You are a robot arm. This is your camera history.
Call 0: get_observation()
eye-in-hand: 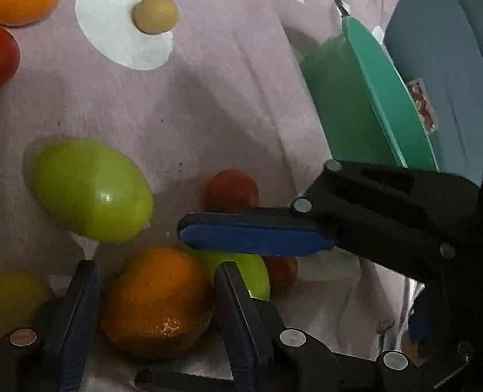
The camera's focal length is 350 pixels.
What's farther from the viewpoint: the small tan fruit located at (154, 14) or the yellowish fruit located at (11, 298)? the small tan fruit
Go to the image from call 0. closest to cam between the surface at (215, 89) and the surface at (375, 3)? the surface at (215, 89)
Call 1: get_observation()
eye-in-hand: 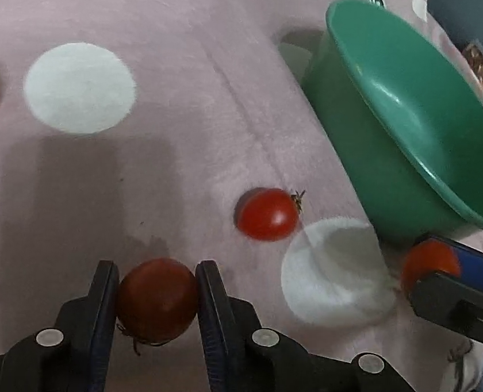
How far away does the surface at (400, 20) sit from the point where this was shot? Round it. about 11 inches
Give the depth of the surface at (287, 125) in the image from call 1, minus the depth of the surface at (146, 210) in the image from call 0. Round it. 3 inches
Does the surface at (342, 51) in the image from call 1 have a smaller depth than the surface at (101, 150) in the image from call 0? no
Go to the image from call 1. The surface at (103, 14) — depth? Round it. about 8 inches
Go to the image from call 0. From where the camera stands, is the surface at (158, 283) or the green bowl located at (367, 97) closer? the surface at (158, 283)
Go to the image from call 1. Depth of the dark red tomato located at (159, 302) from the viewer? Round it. about 4 inches
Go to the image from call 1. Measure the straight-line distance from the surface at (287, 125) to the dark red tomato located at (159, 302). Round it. about 6 inches
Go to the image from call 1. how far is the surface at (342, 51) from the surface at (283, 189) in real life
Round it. about 3 inches
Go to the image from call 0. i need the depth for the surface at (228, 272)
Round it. about 4 inches
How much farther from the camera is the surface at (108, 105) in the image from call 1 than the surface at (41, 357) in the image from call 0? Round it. 5 inches
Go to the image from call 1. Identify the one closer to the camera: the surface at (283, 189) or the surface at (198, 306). the surface at (198, 306)
